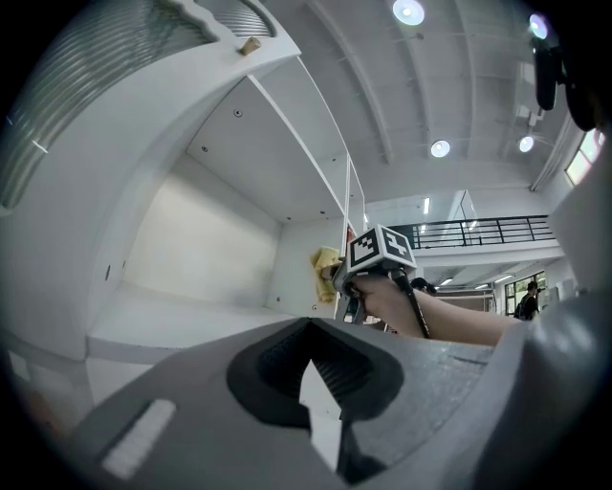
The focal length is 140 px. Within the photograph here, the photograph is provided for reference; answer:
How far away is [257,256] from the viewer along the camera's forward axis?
0.440 m

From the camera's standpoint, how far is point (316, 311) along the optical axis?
1.172 ft

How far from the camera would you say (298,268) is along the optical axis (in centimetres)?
43.5

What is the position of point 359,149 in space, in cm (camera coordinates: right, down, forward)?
(127.4, -238.2, 302.9)

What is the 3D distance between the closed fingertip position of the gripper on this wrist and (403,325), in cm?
13.3

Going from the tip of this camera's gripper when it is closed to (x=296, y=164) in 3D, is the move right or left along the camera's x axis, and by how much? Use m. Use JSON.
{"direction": "left", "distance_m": 0.028}

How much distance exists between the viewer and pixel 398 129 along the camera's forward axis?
2310mm

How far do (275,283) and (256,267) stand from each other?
8.2 centimetres

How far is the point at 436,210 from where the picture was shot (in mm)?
3330

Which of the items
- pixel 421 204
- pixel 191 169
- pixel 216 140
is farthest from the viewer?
pixel 421 204

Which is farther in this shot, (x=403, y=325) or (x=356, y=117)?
(x=356, y=117)

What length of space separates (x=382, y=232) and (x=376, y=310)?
0.115m

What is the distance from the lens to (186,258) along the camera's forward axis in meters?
0.266

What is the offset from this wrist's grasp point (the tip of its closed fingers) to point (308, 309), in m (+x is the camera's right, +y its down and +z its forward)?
(-0.004, 0.115, 0.260)

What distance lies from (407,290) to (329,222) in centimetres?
31.3

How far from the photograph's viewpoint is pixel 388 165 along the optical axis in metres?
3.194

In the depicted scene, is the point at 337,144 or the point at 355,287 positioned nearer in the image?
the point at 355,287

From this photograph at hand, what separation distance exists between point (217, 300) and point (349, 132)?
3.773 m

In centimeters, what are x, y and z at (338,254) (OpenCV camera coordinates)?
(8.2, 1.8, 36.1)

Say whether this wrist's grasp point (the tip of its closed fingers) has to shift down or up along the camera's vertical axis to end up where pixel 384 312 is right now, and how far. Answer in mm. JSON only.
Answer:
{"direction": "down", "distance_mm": 37}

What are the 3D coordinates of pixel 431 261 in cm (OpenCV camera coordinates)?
(308.6, 36.4, 291.2)

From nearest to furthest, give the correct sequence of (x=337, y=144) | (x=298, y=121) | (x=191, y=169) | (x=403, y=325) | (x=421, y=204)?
(x=403, y=325), (x=191, y=169), (x=298, y=121), (x=337, y=144), (x=421, y=204)

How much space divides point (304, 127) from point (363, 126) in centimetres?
324.6

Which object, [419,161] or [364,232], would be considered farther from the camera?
[419,161]

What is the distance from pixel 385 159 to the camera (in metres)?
3.083

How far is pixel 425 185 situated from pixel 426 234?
1.490 m

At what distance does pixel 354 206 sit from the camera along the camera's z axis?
74.7cm
